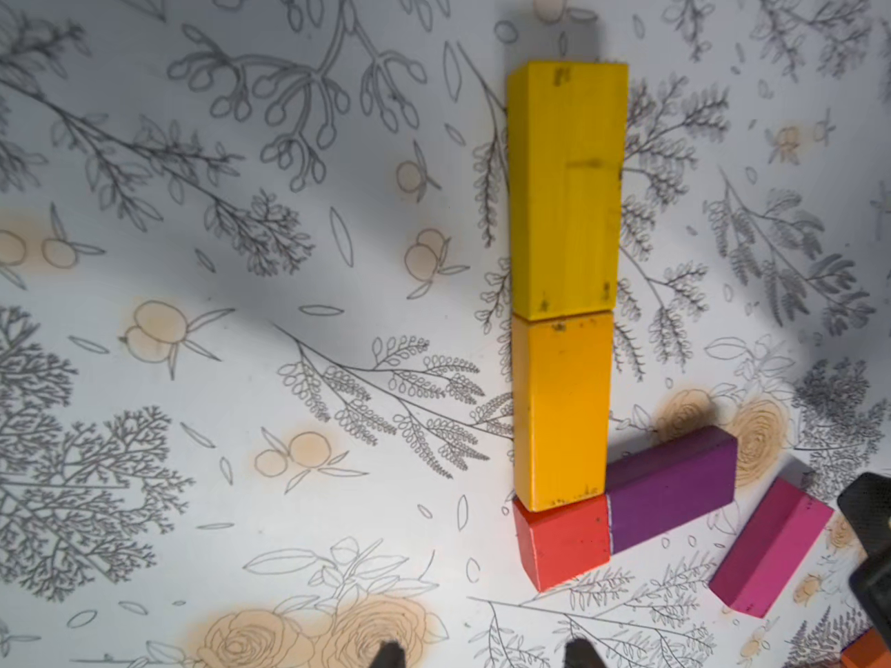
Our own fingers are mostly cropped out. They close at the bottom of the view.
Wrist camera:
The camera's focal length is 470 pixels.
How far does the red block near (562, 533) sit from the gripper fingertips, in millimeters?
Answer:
72 mm.
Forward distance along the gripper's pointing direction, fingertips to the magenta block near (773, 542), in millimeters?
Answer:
95 mm.
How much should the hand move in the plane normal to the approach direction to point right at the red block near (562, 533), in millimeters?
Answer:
Right by 29 mm and down by 24 mm.
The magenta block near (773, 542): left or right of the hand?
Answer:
Right.
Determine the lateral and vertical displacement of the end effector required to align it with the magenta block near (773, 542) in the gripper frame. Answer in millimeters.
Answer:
Right by 130 mm and down by 59 mm.
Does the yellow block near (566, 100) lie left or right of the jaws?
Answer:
Right.
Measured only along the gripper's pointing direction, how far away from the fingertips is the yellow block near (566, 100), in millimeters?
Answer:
72 mm.
